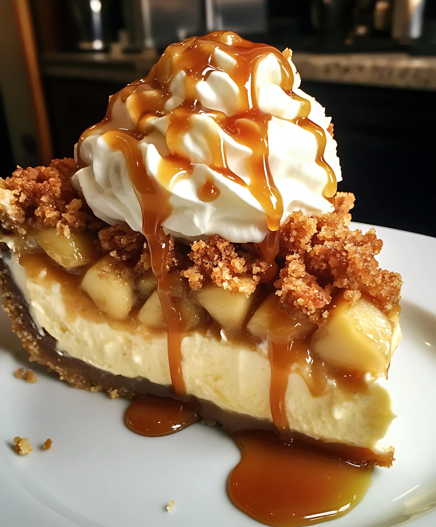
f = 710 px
How much farther away does the caramel sauce pool at pixel (159, 416) sit than the whipped cream topping at pixel (215, 143)? [m] No need to be exact. Answer: 0.03 meters
The apple chunk at pixel (356, 338) is how far from the camera? [m] No need to be exact. Answer: 0.17 meters
How far from the camera would you say the surface at (14, 363) is? [m] No need to be exact. Answer: 0.23 meters
The caramel sauce pool at pixel (159, 416) is how far from the cream cheese filling at pixel (207, 370)? [m] No need to be exact. Answer: 0.02 meters
